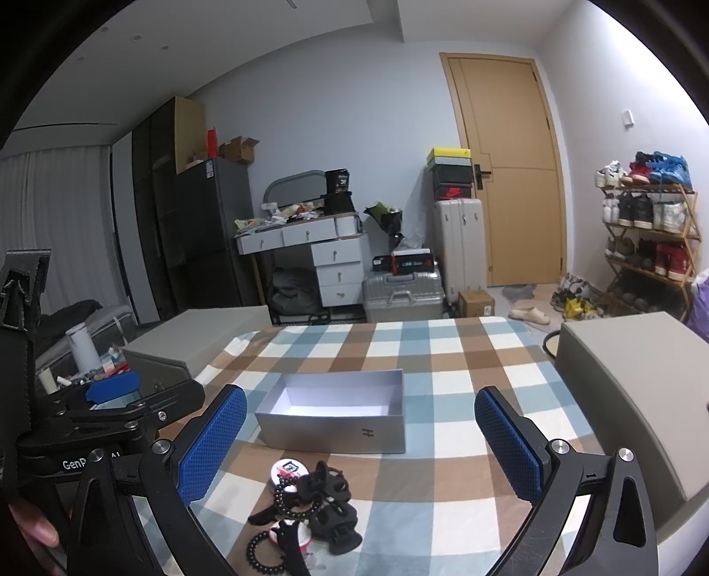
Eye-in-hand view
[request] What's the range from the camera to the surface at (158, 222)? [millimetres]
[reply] about 2025 millimetres
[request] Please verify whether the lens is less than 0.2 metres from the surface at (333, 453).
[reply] no
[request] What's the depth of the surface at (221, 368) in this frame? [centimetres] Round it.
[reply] about 55 centimetres
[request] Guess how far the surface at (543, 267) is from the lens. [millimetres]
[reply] about 2001 millimetres
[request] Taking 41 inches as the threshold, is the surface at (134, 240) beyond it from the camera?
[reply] yes
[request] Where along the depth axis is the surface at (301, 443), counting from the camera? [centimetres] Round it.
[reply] about 31 centimetres
